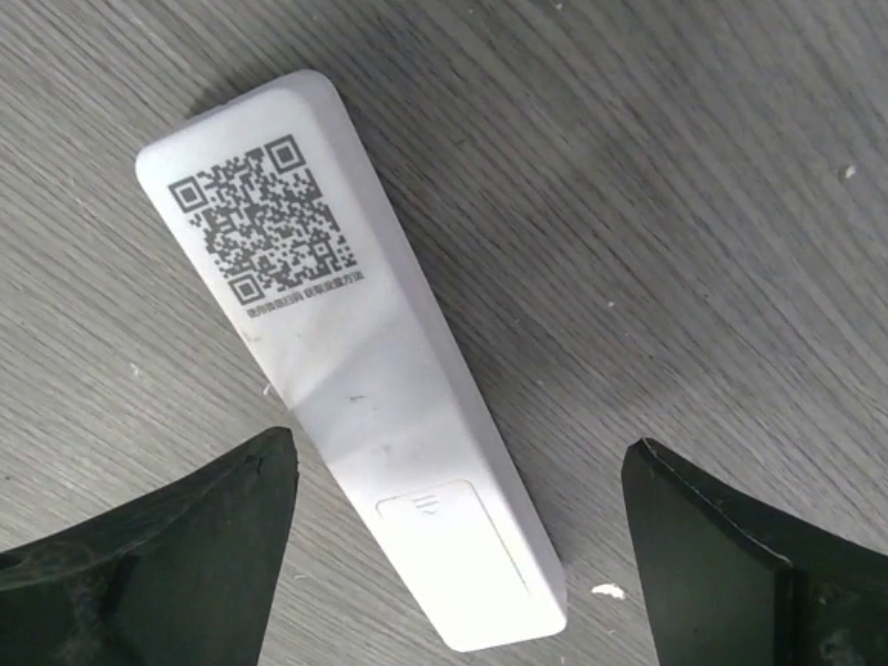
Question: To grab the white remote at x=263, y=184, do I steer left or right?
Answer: left

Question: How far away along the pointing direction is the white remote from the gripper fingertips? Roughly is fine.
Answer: 15 mm

